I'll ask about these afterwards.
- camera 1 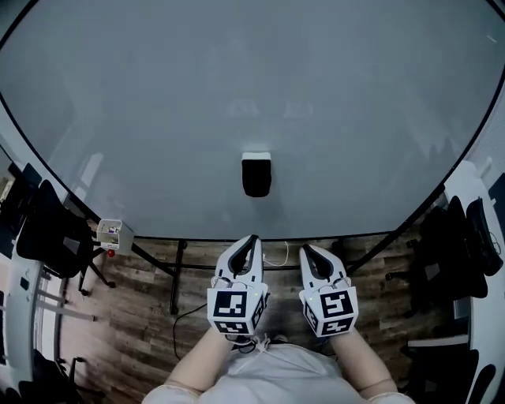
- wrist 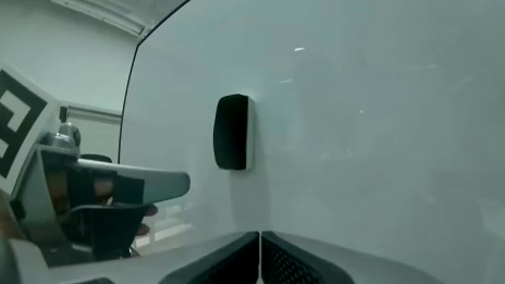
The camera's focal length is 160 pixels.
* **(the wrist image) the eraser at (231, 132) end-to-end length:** 10.3 cm
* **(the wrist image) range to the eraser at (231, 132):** 21.8 cm
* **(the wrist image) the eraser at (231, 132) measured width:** 5.6 cm
